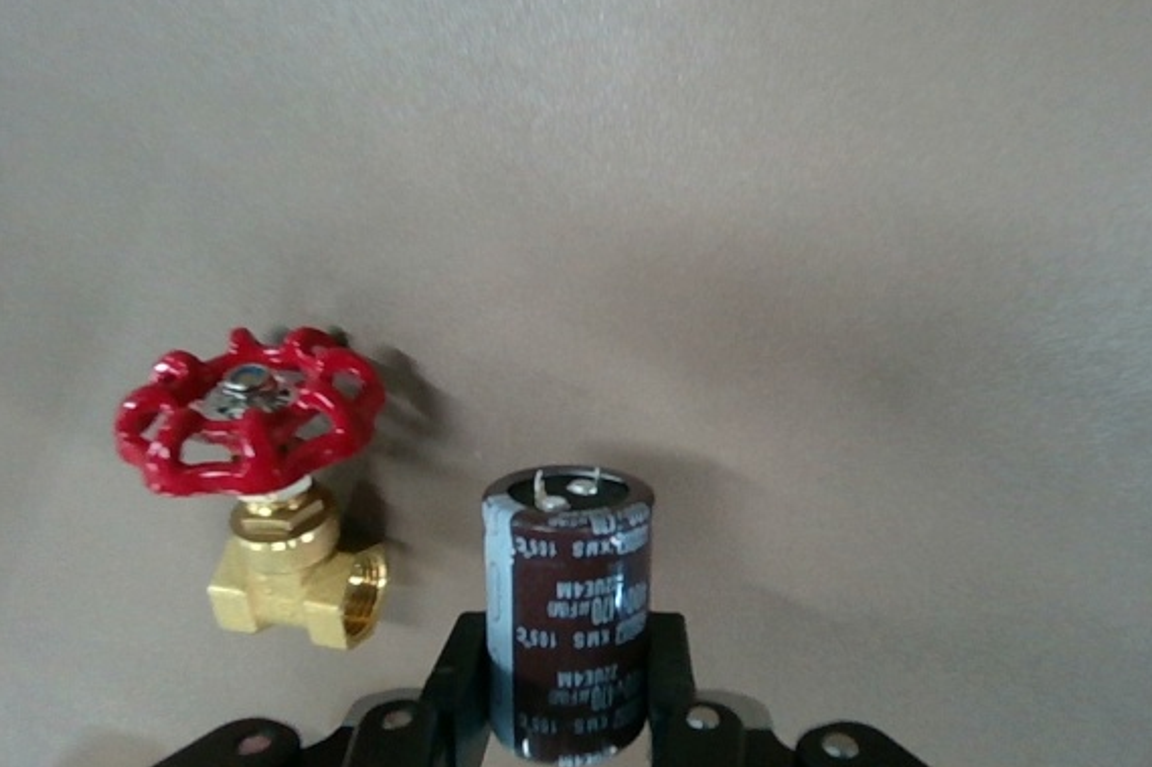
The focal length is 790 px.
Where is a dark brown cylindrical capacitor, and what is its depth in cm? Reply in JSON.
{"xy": [571, 612], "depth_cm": 13.2}
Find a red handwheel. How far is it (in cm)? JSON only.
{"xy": [252, 421], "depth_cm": 14.7}
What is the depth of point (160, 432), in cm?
14.6
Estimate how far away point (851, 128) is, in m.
0.155
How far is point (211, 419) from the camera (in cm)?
15.0
